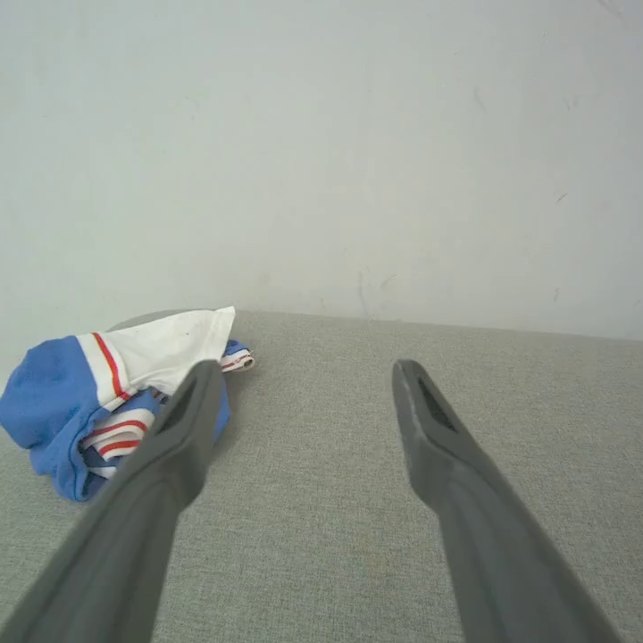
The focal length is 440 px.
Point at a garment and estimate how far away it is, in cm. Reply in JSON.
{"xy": [88, 378], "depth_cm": 29.6}
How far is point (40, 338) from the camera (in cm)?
78.4
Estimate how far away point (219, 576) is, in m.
0.237
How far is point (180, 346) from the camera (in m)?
0.355
